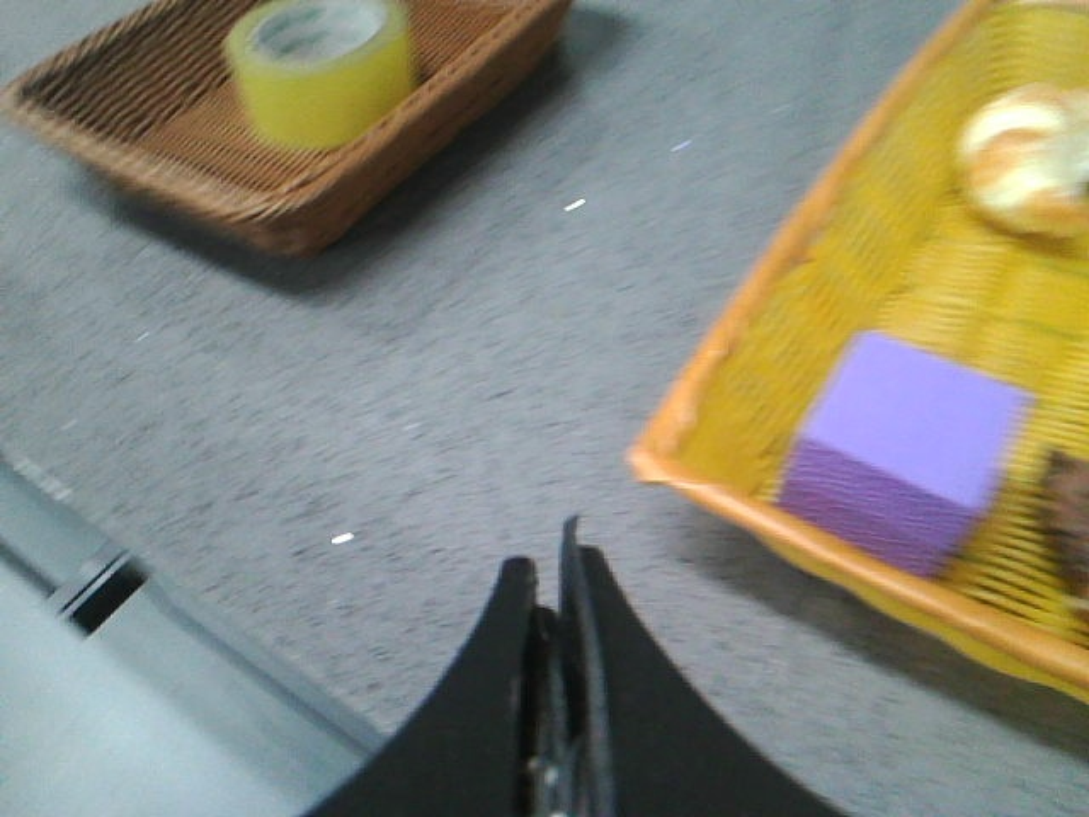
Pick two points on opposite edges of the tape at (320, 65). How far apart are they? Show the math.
Physical size ≈ 11.2 cm
Edge pixels: (232, 75), (416, 75)
Apparent size = 416 - 232 = 184 px
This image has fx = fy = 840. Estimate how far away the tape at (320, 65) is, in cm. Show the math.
Distance = focal length * physical size / apparent size = 840 * 11.2 / 184 = 51.1 cm
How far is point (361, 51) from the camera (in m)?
0.501
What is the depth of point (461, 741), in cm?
7.1
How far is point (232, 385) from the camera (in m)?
0.421
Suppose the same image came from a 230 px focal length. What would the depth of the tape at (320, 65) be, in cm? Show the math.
Distance = focal length * physical size / apparent size = 230 * 11.2 / 184 = 14.0 cm
